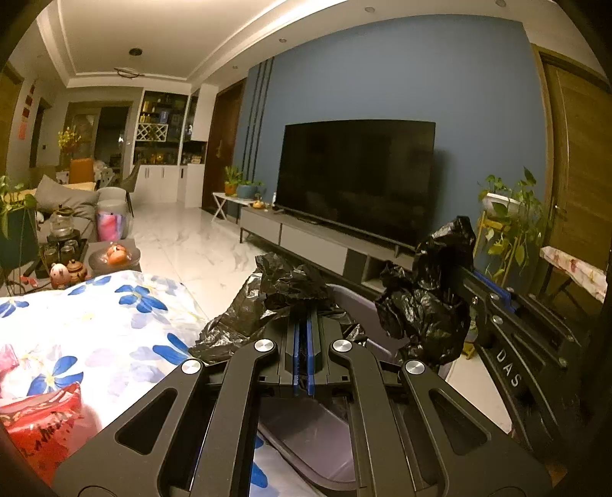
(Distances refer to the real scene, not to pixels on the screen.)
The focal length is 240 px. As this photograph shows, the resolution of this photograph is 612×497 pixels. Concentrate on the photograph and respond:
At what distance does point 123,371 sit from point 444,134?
71.15 inches

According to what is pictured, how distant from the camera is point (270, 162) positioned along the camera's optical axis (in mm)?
2599

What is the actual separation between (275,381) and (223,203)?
11.358ft

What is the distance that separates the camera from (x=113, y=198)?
1714mm

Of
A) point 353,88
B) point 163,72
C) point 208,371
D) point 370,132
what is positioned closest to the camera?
point 208,371

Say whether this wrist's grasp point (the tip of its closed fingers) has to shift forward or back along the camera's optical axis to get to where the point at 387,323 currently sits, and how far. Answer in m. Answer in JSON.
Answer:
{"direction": "forward", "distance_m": 0.033}

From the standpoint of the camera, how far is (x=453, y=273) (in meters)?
0.133

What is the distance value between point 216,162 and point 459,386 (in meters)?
4.293

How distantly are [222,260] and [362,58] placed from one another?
7.287 ft

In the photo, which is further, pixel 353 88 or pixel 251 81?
pixel 251 81

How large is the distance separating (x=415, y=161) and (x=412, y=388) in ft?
4.941

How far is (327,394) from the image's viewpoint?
0.228ft

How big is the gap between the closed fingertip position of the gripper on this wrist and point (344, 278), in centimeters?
140.4

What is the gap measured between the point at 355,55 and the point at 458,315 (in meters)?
2.332

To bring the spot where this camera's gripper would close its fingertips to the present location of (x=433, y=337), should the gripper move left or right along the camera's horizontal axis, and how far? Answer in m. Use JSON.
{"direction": "right", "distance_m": 0.084}

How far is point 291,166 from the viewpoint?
2098 millimetres

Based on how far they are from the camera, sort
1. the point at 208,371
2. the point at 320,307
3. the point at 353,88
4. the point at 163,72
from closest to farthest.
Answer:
the point at 208,371
the point at 320,307
the point at 353,88
the point at 163,72

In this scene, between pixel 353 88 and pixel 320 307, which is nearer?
pixel 320 307

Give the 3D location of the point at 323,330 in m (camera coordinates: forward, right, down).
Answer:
(0.095, 0.008, 0.037)

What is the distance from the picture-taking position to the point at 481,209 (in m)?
1.161

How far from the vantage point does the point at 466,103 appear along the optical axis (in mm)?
1078

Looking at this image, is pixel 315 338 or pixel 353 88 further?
pixel 353 88

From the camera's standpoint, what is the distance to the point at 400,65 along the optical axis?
133.2cm

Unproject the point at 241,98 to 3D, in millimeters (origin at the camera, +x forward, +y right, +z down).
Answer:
(3005, -970, -2254)

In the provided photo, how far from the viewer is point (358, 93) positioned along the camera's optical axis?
1655 millimetres

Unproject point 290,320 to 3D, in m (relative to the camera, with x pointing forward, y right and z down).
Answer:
(0.101, -0.006, 0.035)

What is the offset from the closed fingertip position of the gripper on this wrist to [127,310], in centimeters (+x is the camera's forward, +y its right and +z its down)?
(12.7, -25.6, 6.2)
